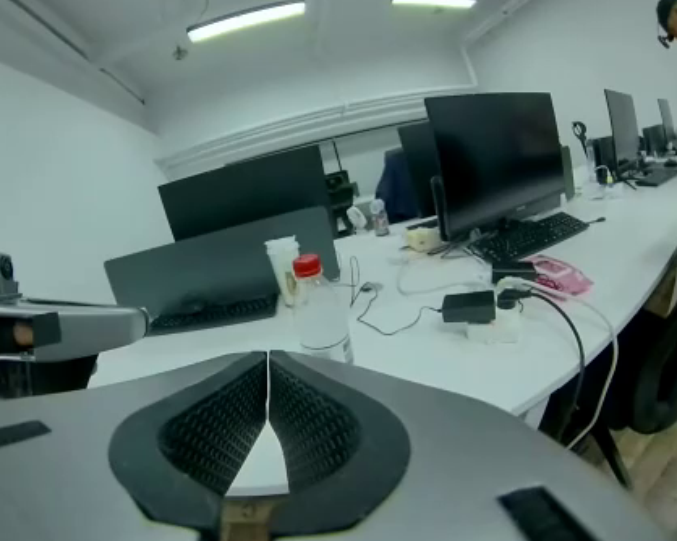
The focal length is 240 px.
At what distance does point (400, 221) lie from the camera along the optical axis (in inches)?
58.19

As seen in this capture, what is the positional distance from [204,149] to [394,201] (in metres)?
2.64

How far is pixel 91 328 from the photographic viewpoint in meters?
0.10

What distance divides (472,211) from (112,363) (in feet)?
3.49

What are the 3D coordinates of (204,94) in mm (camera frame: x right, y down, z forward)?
(-1765, -2459, 2527)

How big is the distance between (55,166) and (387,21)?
4294mm

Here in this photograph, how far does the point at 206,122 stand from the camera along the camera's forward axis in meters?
2.65

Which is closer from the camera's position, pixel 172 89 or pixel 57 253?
pixel 57 253

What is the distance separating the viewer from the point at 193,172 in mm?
2763

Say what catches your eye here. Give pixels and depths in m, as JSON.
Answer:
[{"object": "bottle", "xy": [321, 300], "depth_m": 0.282}]

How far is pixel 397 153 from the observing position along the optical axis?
55.21 inches

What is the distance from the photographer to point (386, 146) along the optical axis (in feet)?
11.63

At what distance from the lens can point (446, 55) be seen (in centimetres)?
298.5

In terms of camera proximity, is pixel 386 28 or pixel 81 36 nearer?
pixel 81 36

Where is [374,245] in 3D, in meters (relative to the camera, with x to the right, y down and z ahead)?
(0.165, -0.110, 1.120)

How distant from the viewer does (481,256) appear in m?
0.70

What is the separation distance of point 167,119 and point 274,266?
3.58m

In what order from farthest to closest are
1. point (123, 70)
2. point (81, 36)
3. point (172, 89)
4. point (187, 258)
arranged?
1. point (172, 89)
2. point (123, 70)
3. point (81, 36)
4. point (187, 258)
